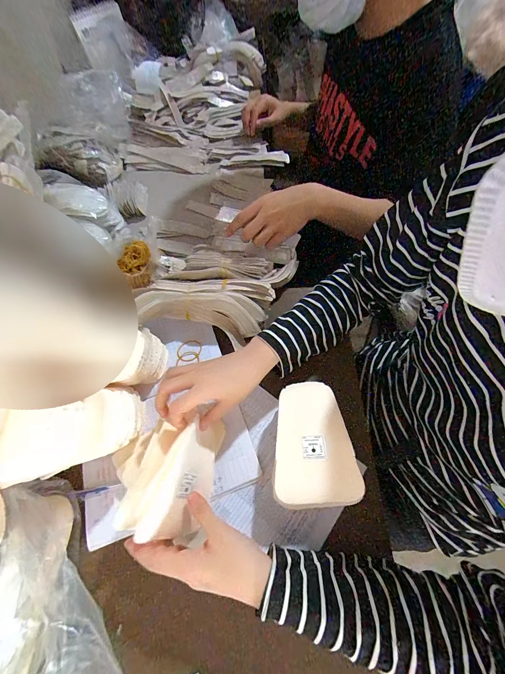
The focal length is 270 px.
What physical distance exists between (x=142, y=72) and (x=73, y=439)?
1058mm

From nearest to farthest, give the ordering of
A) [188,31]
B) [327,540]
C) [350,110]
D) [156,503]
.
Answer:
[156,503] → [327,540] → [350,110] → [188,31]

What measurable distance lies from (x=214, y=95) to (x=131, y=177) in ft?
1.325

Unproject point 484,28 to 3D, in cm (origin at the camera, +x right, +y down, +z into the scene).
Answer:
(87.9, -116.6, 101.6)

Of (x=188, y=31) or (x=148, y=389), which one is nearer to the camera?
(x=148, y=389)

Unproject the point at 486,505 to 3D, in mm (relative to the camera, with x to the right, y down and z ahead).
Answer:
(239, 171, 274)

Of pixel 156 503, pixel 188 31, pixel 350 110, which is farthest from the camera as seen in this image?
pixel 188 31

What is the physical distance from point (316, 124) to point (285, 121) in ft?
0.342

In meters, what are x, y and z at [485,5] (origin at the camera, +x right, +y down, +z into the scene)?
(0.860, -1.223, 0.992)

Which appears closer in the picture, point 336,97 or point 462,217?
point 462,217

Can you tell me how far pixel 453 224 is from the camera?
0.252m

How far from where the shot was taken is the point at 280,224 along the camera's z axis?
18.36 inches

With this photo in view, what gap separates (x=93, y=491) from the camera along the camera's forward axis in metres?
0.386

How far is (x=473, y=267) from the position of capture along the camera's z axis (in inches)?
9.85

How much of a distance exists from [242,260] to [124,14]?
1009mm

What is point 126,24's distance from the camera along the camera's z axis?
2.655 feet

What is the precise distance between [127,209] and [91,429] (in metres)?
0.501

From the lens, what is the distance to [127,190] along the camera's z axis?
2.060 feet

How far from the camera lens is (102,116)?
68.2cm

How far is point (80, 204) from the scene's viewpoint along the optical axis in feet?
1.592

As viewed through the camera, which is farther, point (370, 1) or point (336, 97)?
point (336, 97)

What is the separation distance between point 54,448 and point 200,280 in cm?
31.0

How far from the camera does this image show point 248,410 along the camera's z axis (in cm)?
42.0
